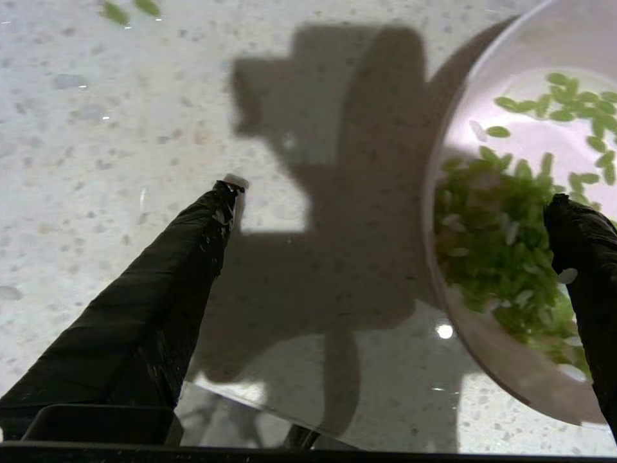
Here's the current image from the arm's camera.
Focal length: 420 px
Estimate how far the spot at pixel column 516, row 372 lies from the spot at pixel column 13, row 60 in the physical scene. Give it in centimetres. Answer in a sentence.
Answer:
In the real scene, the spot at pixel column 13, row 60 and the spot at pixel column 516, row 372 are separated by 17.9 centimetres, point to point.
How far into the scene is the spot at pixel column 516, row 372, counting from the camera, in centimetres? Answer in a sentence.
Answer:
The spot at pixel column 516, row 372 lies at roughly 11.7 centimetres from the camera.
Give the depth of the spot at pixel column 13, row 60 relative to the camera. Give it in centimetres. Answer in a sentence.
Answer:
Measured from the camera, the spot at pixel column 13, row 60 is 13.9 centimetres away.
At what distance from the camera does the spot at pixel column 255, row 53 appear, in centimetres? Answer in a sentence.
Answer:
In camera coordinates, the spot at pixel column 255, row 53 has a depth of 14.2 centimetres.
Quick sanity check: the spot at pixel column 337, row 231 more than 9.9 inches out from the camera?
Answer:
nope
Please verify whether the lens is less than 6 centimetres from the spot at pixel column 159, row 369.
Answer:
nope
